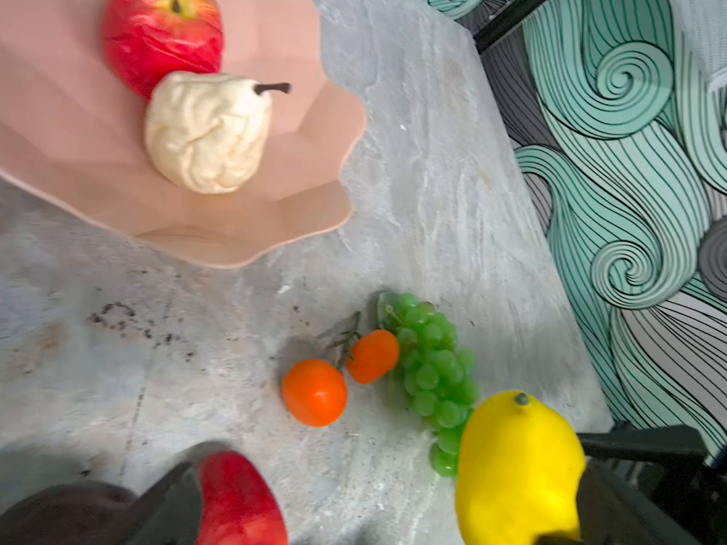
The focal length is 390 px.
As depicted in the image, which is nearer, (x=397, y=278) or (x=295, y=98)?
(x=295, y=98)

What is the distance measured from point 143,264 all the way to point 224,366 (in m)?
0.076

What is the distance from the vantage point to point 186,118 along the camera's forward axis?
0.718 feet

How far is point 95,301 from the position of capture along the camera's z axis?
0.227 m

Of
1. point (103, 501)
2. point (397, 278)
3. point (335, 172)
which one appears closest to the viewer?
point (103, 501)

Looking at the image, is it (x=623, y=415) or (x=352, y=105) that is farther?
(x=623, y=415)

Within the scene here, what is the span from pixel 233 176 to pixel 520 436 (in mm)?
202

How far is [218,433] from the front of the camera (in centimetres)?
24.7

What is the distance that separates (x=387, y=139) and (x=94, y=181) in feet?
1.007

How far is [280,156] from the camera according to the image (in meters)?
0.310

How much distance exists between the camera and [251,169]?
24.6 cm

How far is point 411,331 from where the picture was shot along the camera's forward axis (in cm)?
33.5

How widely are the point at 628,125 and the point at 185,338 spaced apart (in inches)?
28.32

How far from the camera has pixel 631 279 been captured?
64.6cm

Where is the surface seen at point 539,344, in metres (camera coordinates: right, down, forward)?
(0.246, 0.093, 0.540)

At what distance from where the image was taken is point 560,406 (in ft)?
1.719

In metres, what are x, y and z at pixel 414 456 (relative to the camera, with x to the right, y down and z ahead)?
(0.044, 0.144, 0.338)

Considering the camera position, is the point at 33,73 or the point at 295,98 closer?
the point at 33,73

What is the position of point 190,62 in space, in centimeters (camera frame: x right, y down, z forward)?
(-10.2, -11.7, 23.7)

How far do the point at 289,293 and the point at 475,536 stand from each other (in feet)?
0.629

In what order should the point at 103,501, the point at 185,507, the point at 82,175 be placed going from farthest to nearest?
the point at 82,175, the point at 103,501, the point at 185,507

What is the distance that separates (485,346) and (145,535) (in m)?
0.420

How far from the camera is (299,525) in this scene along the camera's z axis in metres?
0.262
